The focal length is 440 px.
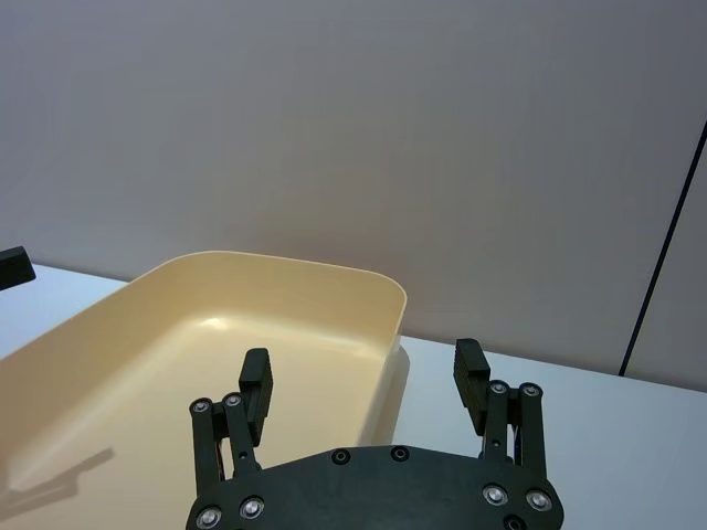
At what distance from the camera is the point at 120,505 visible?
28.1cm

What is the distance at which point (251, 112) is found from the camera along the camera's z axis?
1.331 feet

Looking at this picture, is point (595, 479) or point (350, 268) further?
point (350, 268)

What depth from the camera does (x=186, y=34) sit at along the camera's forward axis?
0.390 metres

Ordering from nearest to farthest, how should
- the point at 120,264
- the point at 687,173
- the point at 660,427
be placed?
the point at 687,173, the point at 660,427, the point at 120,264

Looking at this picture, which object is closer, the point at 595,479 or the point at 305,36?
the point at 595,479

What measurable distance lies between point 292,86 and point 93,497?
348 millimetres

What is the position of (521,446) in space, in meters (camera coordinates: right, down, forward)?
(0.052, 0.056, 0.133)

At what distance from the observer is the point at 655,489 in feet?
0.996

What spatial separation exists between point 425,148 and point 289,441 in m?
0.263

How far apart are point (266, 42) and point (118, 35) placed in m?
0.155

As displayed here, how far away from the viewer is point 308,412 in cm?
35.4

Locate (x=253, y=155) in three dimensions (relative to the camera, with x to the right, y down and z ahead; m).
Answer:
(-0.097, -0.108, 0.426)

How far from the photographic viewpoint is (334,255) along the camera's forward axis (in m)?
0.451

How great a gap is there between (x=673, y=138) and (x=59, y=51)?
1.834 ft

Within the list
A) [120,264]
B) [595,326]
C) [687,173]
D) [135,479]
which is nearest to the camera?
[135,479]

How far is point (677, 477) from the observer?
31.4cm

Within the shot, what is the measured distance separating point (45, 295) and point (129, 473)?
0.319 m

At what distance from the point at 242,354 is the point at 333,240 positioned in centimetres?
14.4

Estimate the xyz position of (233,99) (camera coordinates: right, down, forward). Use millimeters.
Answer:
(-111, -155, 405)

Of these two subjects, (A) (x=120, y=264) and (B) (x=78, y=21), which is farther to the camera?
(A) (x=120, y=264)

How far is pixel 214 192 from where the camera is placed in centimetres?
45.8

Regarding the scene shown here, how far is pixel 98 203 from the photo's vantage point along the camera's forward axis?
513 millimetres
